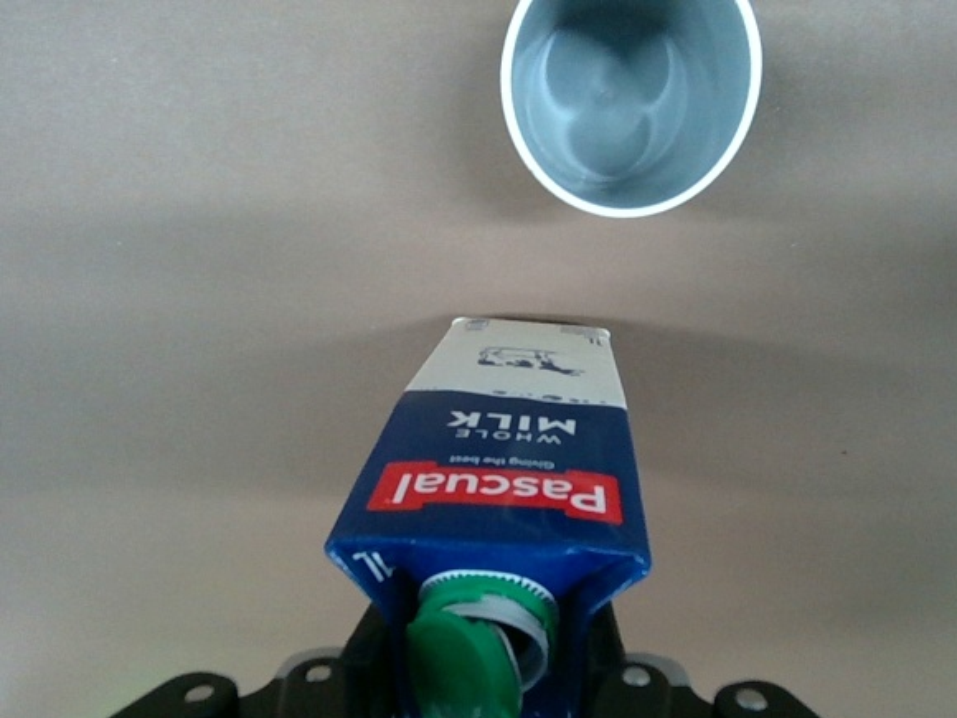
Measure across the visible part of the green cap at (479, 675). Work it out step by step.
Actual size: about 2.5 cm
Edge pixels: (407, 650), (525, 691)
Size in pixels = sqrt((525 - 407)^2 + (691 - 650)^2) = 125 px
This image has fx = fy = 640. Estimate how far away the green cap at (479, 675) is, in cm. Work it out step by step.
Distance from the camera = focal length * actual size / size in pixels = 640 * 2.5 / 125 = 12.8 cm
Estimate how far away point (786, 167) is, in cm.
29.5
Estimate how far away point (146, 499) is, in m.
0.379
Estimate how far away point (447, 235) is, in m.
0.314
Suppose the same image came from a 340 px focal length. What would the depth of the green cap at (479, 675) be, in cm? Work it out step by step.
Distance from the camera = focal length * actual size / size in pixels = 340 * 2.5 / 125 = 6.8 cm
